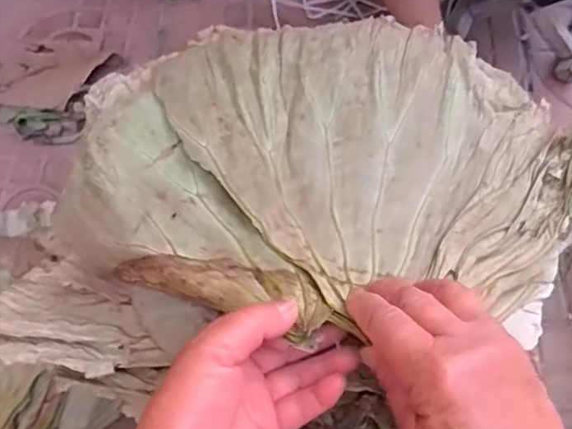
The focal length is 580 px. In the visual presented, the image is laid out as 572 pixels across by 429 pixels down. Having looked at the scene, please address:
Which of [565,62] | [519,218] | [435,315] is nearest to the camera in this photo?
[435,315]

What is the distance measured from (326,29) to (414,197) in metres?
0.17

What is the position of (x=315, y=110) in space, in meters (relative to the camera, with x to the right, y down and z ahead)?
(0.024, -0.082, 0.463)

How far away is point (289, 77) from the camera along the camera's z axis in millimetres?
479

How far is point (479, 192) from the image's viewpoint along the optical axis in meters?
0.44

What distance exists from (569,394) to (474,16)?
61.9cm

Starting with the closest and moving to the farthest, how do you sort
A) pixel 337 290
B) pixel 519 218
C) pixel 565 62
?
pixel 337 290
pixel 519 218
pixel 565 62

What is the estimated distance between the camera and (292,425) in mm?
327

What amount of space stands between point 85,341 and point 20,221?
1.439 ft

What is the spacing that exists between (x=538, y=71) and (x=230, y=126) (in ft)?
2.38

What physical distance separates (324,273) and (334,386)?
0.236 ft

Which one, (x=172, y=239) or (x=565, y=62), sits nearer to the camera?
(x=172, y=239)

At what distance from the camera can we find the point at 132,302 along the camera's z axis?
0.42 meters

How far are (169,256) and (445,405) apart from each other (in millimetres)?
197

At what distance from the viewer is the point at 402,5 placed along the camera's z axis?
0.75 meters

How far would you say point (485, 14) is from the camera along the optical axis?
1018 millimetres

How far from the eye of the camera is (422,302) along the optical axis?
0.30 m

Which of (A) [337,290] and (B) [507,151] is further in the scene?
(B) [507,151]

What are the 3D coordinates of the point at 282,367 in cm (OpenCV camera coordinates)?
(-0.2, 9.2, 34.6)

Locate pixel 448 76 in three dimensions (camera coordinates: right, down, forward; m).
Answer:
(0.133, -0.113, 0.478)

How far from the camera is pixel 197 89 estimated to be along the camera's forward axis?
18.58 inches

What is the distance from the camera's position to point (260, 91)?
1.552 ft

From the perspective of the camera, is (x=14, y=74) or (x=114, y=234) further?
(x=14, y=74)
